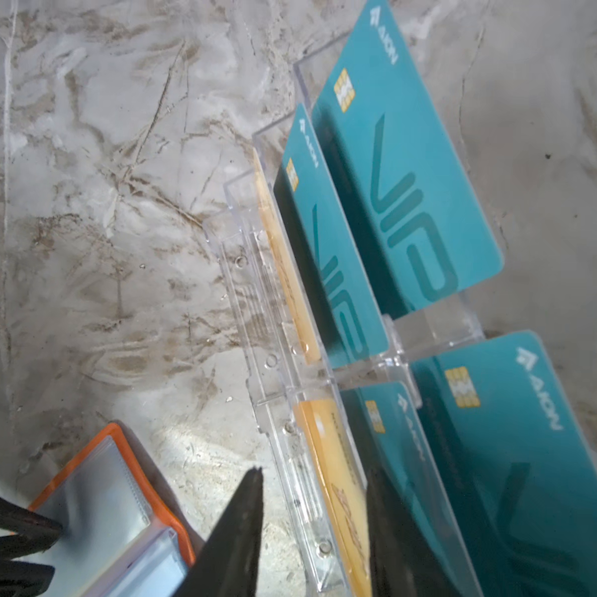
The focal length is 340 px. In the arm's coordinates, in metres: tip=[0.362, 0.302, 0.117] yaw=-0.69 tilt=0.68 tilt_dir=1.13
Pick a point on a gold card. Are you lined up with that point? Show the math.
Gold card: pixel (341, 465)
Going straight down, the gripper lands at: (329, 457)
Gap right in the image ≈ 0.005 m
Gap up in the image ≈ -0.003 m
Image right, in the arm's axes = (cos(yaw), sin(yaw)) = (cos(-0.69), sin(-0.69)) = (0.771, -0.637)
Image up, in the arm's axes = (-sin(yaw), cos(yaw)) = (0.637, 0.771)
Move = gap right · image right + gap up · image up = 0.005 · (0.771, -0.637) + (-0.003) · (0.637, 0.771) = (0.002, -0.005) m
Goal = tip + move = (0.362, 0.302) + (0.002, -0.005) = (0.364, 0.297) m
Length of the move = √(0.002² + (-0.005)²) = 0.005 m
Lined up (within 0.02 m)? 0.005 < 0.02, so yes
